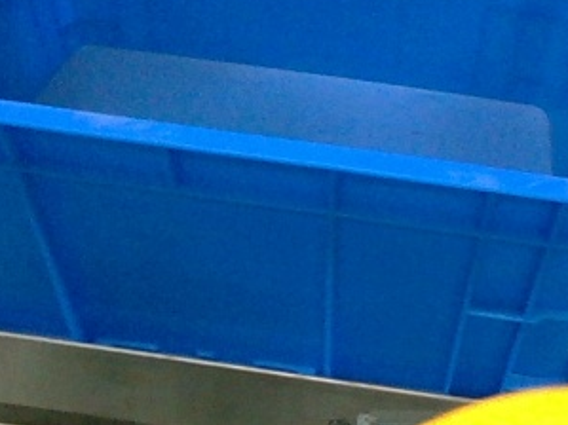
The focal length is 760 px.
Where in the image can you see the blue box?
[253, 143]

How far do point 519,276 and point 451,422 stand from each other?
253 millimetres

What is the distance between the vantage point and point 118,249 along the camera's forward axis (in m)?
0.36

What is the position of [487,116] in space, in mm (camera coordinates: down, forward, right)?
(-74, 587, 158)

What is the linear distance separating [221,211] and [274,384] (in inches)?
4.36

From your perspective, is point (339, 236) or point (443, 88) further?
point (443, 88)

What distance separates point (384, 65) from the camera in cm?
61.0

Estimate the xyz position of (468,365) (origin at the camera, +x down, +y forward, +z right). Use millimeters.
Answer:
(75, 362, 90)

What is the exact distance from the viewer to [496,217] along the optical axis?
297mm

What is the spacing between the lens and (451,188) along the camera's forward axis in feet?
0.94

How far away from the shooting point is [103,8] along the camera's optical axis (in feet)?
2.10

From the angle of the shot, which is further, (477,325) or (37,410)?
(37,410)

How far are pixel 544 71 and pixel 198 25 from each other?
271 millimetres

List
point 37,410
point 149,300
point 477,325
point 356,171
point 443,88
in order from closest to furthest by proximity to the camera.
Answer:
point 356,171
point 477,325
point 149,300
point 37,410
point 443,88

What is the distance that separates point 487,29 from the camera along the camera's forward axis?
0.57 metres

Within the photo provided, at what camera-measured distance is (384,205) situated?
306 mm

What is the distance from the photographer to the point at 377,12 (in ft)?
1.92

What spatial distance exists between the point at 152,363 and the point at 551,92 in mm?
365
